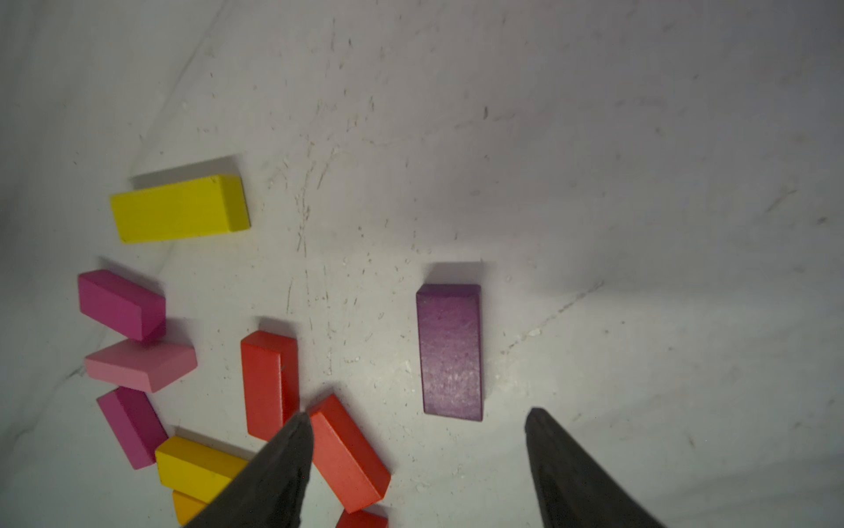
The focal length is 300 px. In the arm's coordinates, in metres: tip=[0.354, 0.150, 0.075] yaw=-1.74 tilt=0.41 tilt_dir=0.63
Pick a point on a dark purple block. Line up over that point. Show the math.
Dark purple block: pixel (450, 352)
Going straight down, the gripper lands at: (447, 358)
Offset right in the picture: about 0.002 m
Offset up in the picture: about 0.002 m
Picture right, in the arm's axes = (cos(yaw), sin(yaw)) = (cos(-1.74), sin(-1.74)) = (-0.168, -0.986)
Picture up, in the arm's axes = (-sin(yaw), cos(yaw)) = (0.986, -0.168)
Move = offset right * picture right + offset up * picture up = 0.002 * (-0.168, -0.986) + 0.002 * (0.986, -0.168) = (0.002, -0.002) m
New position = tip + move = (0.354, 0.150) + (0.002, -0.002) = (0.356, 0.148) m
Length of the move = sqrt(0.002^2 + (-0.002)^2) = 0.003 m
Lined up before moving (within 0.02 m)? 0.003 < 0.02, so yes
